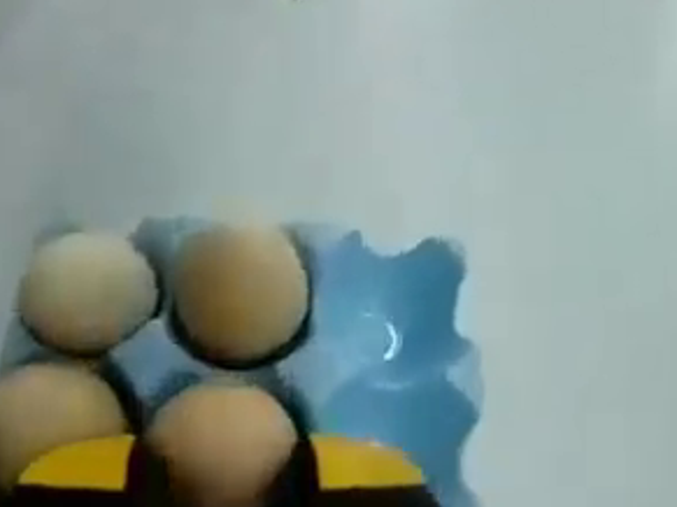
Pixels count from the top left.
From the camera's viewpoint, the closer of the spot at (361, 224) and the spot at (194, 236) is the spot at (194, 236).
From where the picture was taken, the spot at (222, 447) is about 10.5 cm away.
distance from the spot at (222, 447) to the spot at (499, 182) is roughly 16.7 cm
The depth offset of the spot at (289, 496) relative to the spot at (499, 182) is -10.3 cm.
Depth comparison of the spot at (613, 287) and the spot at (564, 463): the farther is the spot at (613, 287).
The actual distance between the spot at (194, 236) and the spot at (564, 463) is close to 15.7 cm.
